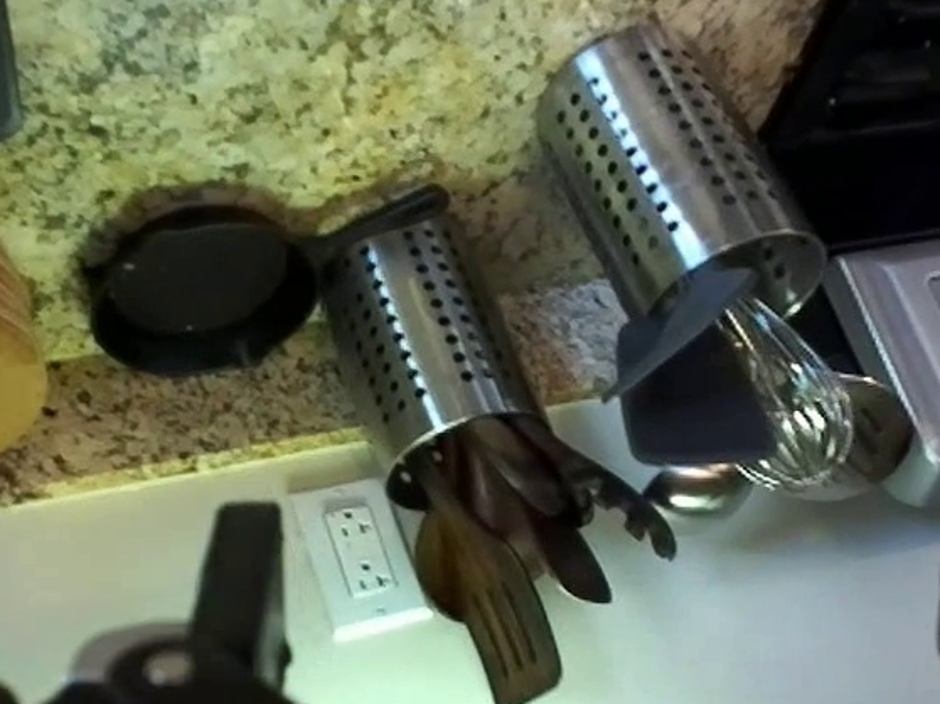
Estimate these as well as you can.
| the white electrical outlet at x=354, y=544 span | 11 cm. |
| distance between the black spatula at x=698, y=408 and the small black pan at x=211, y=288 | 35 cm. |
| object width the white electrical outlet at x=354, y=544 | 7 cm. |
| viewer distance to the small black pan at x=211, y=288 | 85 cm. |
